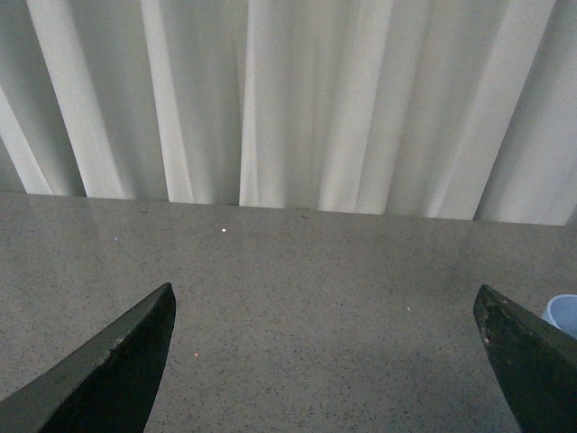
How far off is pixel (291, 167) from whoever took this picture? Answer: The depth is 63.8 cm.
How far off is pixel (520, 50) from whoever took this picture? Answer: The depth is 48.7 cm.
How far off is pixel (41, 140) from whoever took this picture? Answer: The depth is 62.6 cm.
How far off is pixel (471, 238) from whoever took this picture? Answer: The depth is 60.5 cm.
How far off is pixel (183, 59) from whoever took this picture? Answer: The depth is 52.0 cm.
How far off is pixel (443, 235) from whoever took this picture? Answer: The depth is 61.1 cm.
